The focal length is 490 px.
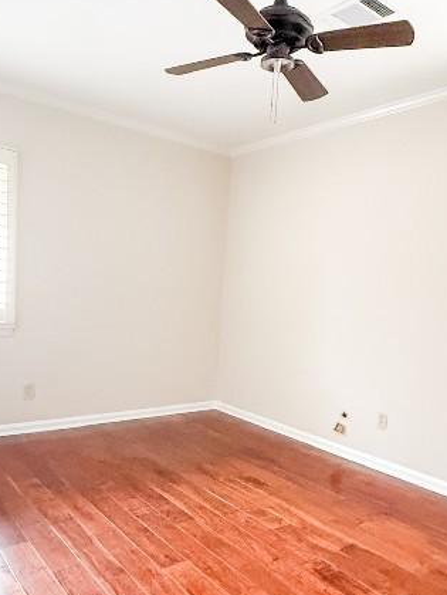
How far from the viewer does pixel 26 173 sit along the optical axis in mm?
3854

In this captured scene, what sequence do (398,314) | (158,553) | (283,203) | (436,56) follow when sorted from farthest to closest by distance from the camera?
1. (283,203)
2. (398,314)
3. (436,56)
4. (158,553)

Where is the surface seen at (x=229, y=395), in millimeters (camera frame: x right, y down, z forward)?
(57, 1022, 4943)

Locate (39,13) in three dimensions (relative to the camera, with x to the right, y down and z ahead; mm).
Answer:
(-965, -1465, 2732)

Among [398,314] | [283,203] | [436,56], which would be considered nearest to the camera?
[436,56]

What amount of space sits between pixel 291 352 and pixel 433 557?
85.8 inches

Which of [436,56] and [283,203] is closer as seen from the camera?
[436,56]

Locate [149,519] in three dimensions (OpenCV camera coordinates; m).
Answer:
(-0.40, 1.21, 2.55)

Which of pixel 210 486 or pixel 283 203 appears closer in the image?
pixel 210 486

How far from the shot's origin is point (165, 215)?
4.62 meters

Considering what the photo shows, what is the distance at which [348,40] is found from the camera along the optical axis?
6.51ft

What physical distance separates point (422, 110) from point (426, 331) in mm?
1526

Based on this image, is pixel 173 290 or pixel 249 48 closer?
pixel 249 48

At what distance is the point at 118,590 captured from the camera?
192cm

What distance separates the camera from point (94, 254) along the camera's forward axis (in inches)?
166

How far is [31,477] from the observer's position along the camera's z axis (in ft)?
9.84

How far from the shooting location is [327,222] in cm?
411

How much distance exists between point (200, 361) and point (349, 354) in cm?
168

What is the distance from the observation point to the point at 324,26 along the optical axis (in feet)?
8.75

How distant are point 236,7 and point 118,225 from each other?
8.74 feet

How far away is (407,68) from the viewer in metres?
3.08

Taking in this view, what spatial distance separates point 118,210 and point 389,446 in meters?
2.92

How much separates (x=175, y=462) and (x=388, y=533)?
1538 millimetres
